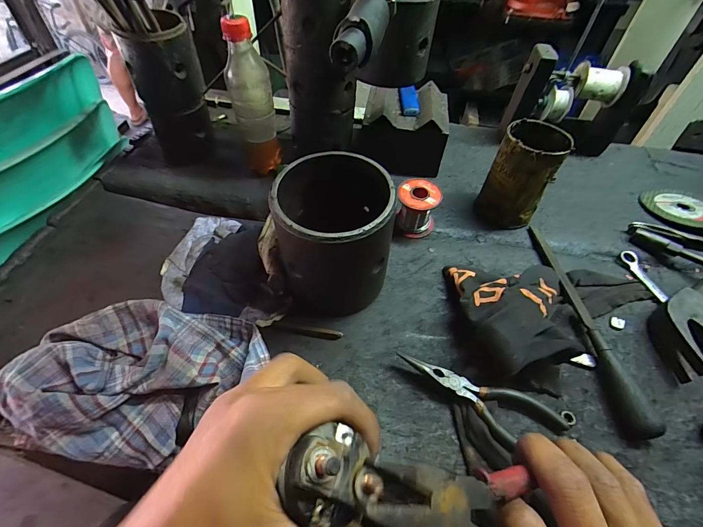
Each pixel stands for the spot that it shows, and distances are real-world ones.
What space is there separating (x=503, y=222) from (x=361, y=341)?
0.829 feet

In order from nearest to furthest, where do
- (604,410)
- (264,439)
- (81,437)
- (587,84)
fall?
(264,439), (81,437), (604,410), (587,84)

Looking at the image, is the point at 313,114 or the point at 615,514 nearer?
the point at 615,514

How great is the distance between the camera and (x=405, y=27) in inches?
12.96

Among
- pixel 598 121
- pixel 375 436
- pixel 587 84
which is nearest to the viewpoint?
pixel 375 436

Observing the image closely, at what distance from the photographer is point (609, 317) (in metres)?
0.381

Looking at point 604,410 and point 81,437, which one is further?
point 604,410

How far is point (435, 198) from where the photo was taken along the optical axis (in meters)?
0.410

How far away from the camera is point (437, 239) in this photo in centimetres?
44.4

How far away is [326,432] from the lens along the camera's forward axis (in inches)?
6.79

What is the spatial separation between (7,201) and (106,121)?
20.4 cm

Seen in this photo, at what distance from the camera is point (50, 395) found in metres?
0.272

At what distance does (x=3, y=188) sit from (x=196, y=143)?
0.754 feet

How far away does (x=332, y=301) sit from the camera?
35.3 centimetres

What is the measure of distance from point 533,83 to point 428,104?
168 mm

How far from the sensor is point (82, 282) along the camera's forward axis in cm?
38.3

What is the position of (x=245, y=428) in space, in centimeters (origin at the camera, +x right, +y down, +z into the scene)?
(-5.0, 7.8, 16.3)

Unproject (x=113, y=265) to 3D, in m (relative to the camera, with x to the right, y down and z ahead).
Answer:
(-0.276, 0.003, 0.400)

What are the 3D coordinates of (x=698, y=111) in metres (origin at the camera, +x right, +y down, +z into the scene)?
(0.676, -0.296, 0.670)

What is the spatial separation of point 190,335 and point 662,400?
1.461ft

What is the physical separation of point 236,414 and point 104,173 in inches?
18.91

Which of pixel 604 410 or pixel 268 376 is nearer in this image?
pixel 268 376

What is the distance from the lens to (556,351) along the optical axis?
0.968 feet
